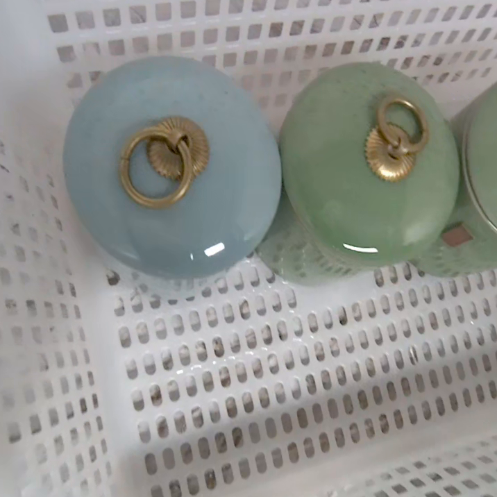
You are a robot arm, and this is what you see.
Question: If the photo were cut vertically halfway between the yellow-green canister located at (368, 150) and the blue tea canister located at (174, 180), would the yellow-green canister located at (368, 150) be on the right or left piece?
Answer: right

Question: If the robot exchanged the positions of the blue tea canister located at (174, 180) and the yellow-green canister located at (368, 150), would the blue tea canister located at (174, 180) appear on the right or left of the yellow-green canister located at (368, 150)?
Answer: right

